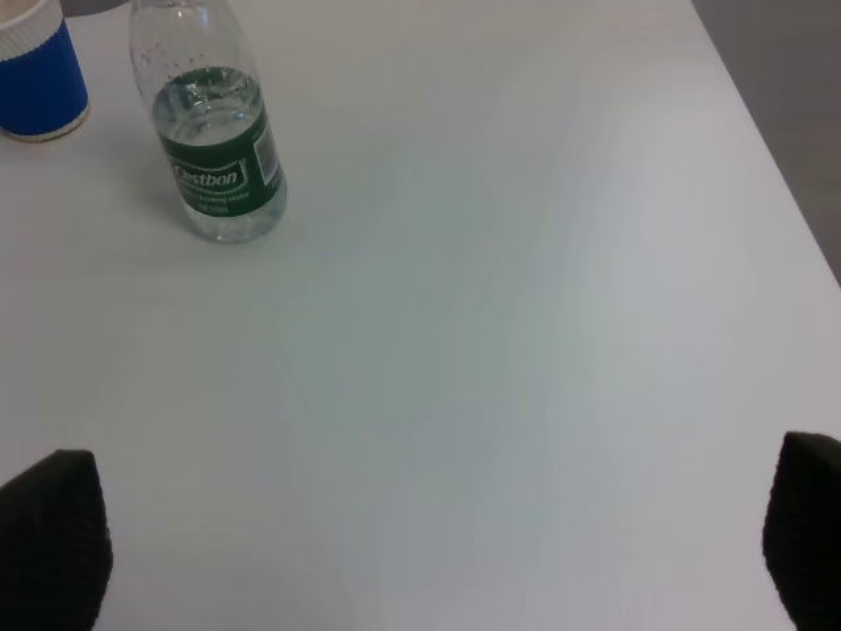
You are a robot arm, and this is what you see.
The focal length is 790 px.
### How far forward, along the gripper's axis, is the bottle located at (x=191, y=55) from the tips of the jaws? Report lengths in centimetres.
Still 29.8 cm.

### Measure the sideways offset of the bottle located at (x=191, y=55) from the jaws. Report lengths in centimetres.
About 11.0 cm to the left.

